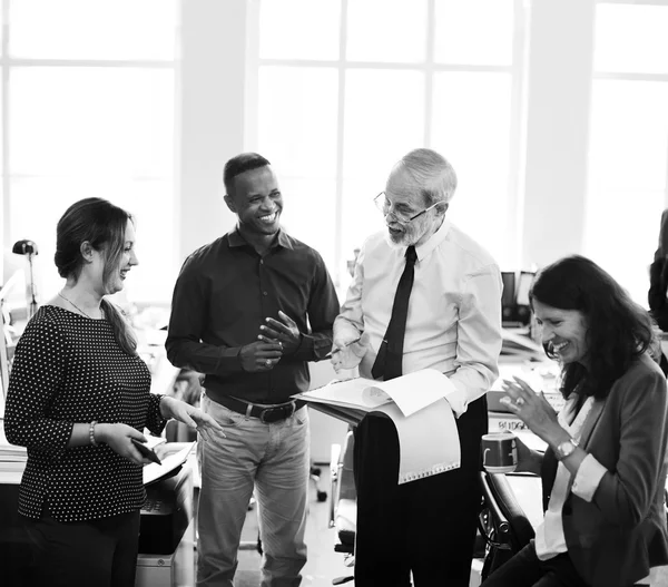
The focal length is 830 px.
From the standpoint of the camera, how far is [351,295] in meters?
2.41

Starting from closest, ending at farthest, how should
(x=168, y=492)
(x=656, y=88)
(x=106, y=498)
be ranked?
1. (x=106, y=498)
2. (x=168, y=492)
3. (x=656, y=88)

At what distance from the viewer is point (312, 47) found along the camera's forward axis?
519 cm

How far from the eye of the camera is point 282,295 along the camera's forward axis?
2.66 metres

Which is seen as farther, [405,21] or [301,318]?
[405,21]

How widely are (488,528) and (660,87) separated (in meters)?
3.82

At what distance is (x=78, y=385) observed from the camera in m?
1.98

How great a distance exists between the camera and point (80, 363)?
6.50 ft

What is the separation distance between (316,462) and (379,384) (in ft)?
9.87

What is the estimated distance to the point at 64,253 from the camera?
6.71 feet

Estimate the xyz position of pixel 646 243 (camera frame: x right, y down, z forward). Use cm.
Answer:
(202, -32, 536)

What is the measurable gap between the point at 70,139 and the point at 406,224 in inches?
145

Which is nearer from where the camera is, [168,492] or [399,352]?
[399,352]

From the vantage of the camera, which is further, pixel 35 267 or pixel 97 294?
pixel 35 267

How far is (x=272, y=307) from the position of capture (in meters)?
2.63

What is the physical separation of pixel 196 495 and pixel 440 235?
199 cm

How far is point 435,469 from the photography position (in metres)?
2.04

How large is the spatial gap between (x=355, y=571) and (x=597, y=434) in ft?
2.44

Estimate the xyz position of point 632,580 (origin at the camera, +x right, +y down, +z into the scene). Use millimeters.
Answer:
(667, 641, 1853)

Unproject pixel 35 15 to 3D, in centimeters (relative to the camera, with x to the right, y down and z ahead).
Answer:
(-185, -172, 513)

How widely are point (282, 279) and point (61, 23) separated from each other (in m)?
3.33

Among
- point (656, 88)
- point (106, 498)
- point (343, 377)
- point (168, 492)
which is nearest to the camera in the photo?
point (106, 498)

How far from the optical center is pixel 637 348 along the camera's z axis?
6.20 feet
